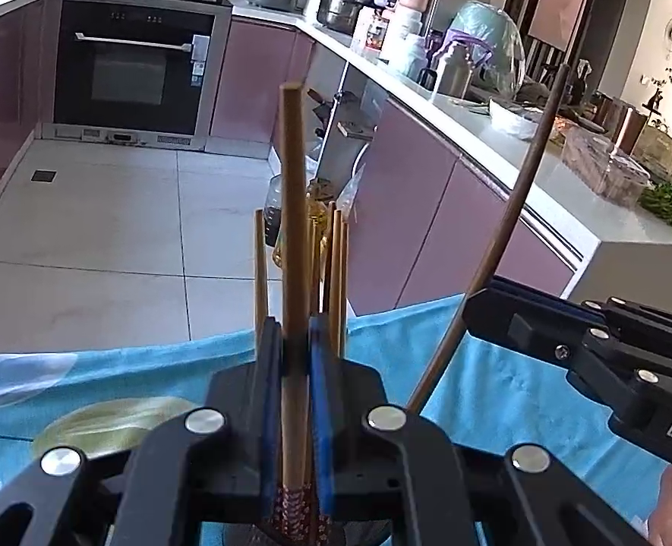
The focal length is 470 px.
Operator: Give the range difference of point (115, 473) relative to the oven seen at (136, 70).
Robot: -1875 millimetres
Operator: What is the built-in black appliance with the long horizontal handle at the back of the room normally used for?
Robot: Baking and roasting food
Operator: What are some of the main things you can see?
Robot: Chopsticks, gripper jaws, blue cloth, oven, cabinets, cluttered countertop, tiled floor
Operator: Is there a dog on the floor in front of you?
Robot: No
